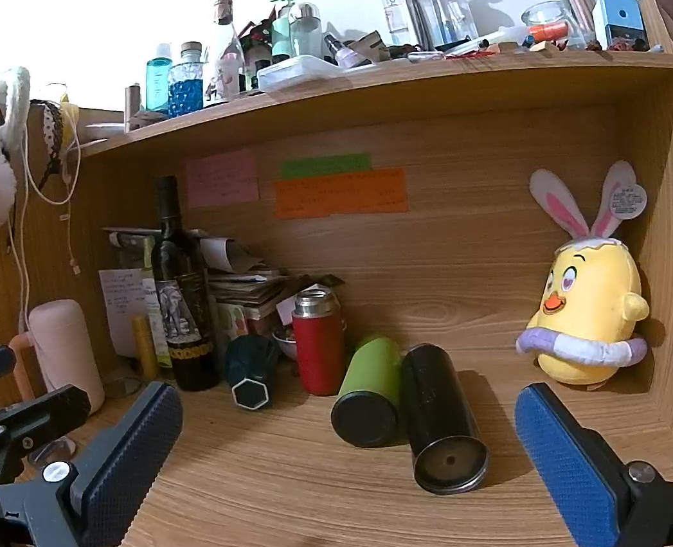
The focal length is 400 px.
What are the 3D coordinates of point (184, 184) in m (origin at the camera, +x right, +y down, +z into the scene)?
(-0.284, -0.166, 0.688)

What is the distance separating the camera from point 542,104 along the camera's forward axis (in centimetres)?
42.8

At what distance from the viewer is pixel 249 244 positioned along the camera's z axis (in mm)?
668

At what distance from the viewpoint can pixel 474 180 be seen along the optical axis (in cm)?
52.5

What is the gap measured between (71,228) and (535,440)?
64.1cm

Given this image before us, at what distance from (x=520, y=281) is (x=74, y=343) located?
62.1cm

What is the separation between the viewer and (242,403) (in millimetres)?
457

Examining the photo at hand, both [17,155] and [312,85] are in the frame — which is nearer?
[312,85]

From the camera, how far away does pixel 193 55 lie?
1.454 ft

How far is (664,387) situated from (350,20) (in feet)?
2.191

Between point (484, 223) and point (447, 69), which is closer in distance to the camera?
point (447, 69)

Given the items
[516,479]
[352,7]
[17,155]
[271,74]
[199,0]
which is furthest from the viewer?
[199,0]

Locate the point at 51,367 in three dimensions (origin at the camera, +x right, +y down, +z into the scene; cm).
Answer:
(-36.9, 11.9, 40.4)

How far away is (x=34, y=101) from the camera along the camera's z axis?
16.31 inches

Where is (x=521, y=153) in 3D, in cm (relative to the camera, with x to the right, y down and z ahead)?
(25.7, -16.7, 49.3)

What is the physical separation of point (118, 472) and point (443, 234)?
1.767 ft

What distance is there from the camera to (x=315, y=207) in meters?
0.614

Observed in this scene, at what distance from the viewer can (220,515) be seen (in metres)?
0.282

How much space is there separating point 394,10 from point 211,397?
0.593 m

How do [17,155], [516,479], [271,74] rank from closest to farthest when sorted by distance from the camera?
[516,479] → [271,74] → [17,155]

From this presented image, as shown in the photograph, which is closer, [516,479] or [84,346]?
[516,479]

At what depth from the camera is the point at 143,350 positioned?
1.835 ft

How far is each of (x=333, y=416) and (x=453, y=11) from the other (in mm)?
528
